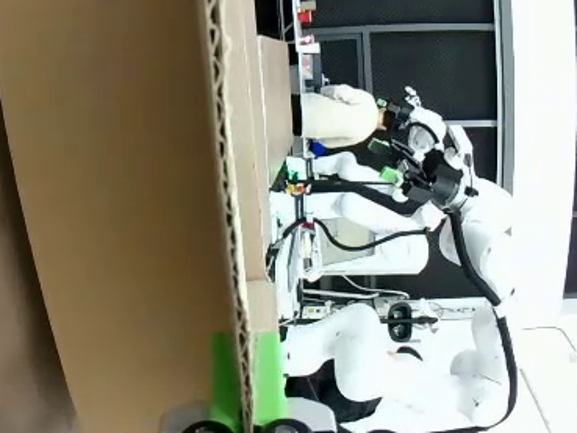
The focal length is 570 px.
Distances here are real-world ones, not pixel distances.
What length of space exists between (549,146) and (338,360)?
14.451 feet

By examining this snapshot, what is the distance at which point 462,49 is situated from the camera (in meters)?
4.853

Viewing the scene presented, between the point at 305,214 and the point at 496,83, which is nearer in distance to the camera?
the point at 305,214

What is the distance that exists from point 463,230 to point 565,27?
14.433 ft

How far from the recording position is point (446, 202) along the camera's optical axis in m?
1.047

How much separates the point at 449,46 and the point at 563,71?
1085 mm

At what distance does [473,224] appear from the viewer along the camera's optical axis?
1.053 metres

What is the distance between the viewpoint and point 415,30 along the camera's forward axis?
4.844 m

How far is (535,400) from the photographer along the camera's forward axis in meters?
4.215

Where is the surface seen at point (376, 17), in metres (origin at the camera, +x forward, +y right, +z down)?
(4.837, 0.804, -1.770)

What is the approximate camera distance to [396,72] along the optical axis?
4993mm

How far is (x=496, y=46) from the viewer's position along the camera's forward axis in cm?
480.6

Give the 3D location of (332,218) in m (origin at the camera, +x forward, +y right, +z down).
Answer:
(2.472, 0.192, 0.007)

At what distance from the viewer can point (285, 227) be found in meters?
2.482

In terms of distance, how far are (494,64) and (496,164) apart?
3.106 feet

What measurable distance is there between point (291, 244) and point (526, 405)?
2.736 m

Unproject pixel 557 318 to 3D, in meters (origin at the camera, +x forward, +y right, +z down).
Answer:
(5.352, 2.788, 1.037)

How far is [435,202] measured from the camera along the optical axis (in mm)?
1046

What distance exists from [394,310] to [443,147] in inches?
54.51
